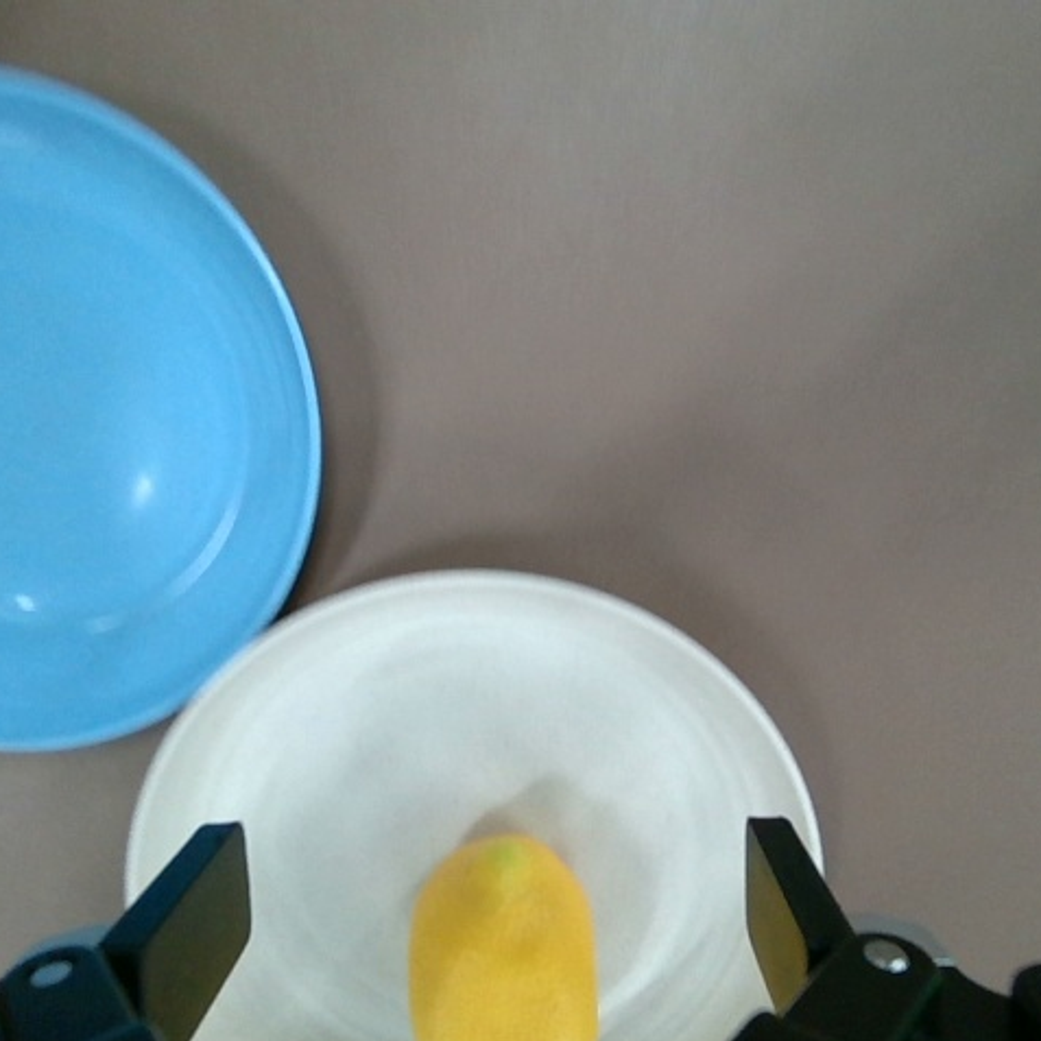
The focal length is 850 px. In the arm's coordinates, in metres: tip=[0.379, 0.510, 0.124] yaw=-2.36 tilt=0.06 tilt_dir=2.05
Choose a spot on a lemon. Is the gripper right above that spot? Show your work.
Lemon: pixel (500, 959)
Where the gripper would land: (520, 662)
Offset right in the image: about -0.005 m
Offset up in the image: about -0.069 m
Image right, in the arm's axes = (cos(yaw), sin(yaw)) = (cos(-2.36), sin(-2.36)) = (-0.710, -0.704)
Image up, in the arm's axes = (-sin(yaw), cos(yaw)) = (0.704, -0.710)
Move = offset right * image right + offset up * image up = -0.005 * (-0.710, -0.704) + (-0.069) * (0.704, -0.710) = (-0.045, 0.053) m
Target = tip + move = (0.379, 0.510) + (-0.045, 0.053) = (0.334, 0.563) m
Length of the move = sqrt((-0.045)^2 + 0.053^2) = 0.070 m
Lined up (within 0.02 m)? 0.070 >= 0.02, so no
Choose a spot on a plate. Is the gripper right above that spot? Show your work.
Plate: pixel (84, 413)
Where the gripper would land: (520, 662)
Offset right in the image: about -0.134 m
Offset up in the image: about 0.079 m
Image right, in the arm's axes = (cos(yaw), sin(yaw)) = (cos(-2.36), sin(-2.36)) = (-0.710, -0.704)
Image up, in the arm's axes = (-sin(yaw), cos(yaw)) = (0.704, -0.710)
Move = offset right * image right + offset up * image up = -0.134 * (-0.710, -0.704) + 0.079 * (0.704, -0.710) = (0.151, 0.038) m
Target = tip + move = (0.379, 0.510) + (0.151, 0.038) = (0.530, 0.548) m
Length of the move = sqrt(0.151^2 + 0.038^2) = 0.156 m
Lined up (within 0.02 m)? 0.156 >= 0.02, so no
